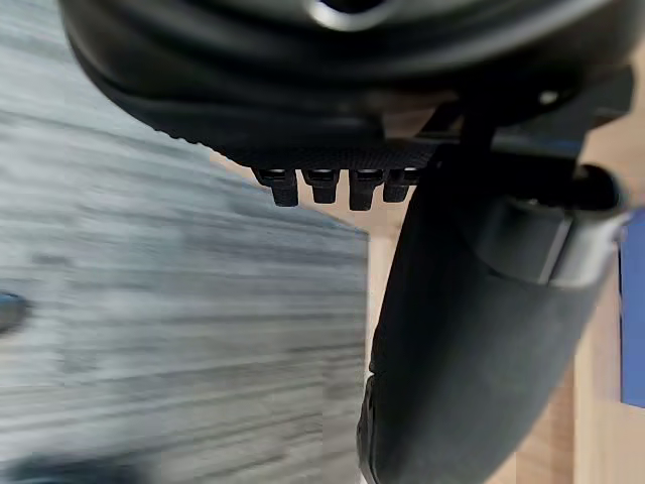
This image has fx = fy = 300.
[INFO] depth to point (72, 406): 47 cm.
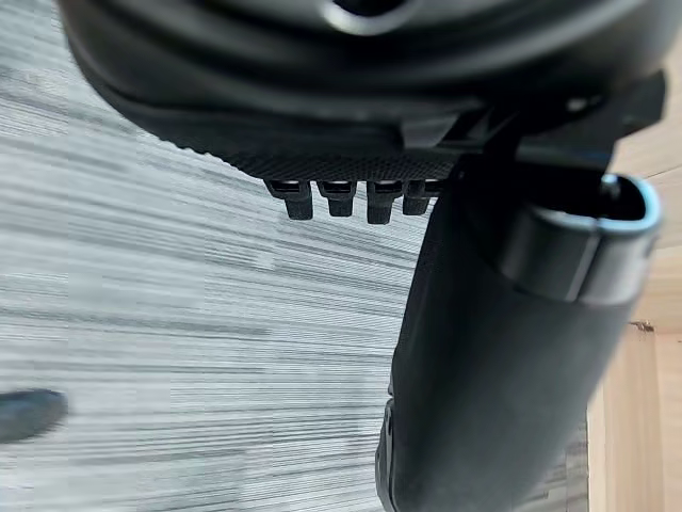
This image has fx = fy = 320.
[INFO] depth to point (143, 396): 50 cm.
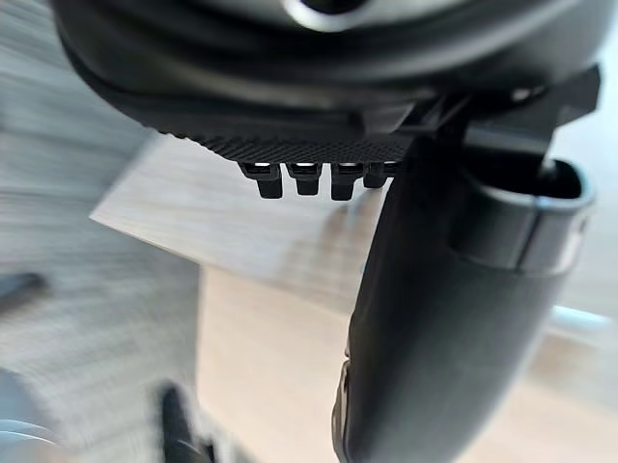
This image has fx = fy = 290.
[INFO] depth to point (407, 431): 6 cm.
